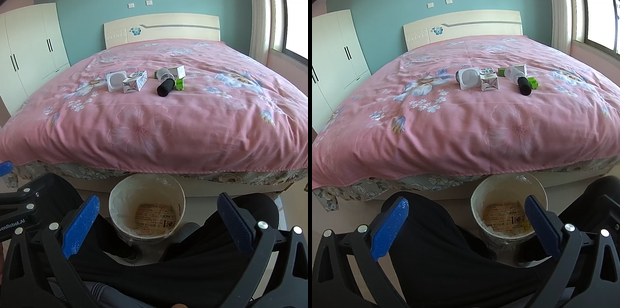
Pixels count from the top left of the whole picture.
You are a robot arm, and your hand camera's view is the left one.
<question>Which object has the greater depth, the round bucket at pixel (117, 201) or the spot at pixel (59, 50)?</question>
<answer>I think the spot at pixel (59, 50).</answer>
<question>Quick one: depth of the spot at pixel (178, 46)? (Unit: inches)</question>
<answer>I'd say 43 inches.</answer>
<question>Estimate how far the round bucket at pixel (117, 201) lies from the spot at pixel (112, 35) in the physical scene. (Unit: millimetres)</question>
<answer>Just about 2389 millimetres.</answer>
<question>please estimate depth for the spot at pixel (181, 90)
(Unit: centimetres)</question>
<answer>39 centimetres, roughly.</answer>
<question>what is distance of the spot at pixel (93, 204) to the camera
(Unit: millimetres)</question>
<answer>The depth is 104 millimetres.</answer>
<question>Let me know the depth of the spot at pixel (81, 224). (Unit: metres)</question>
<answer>0.08 metres.</answer>
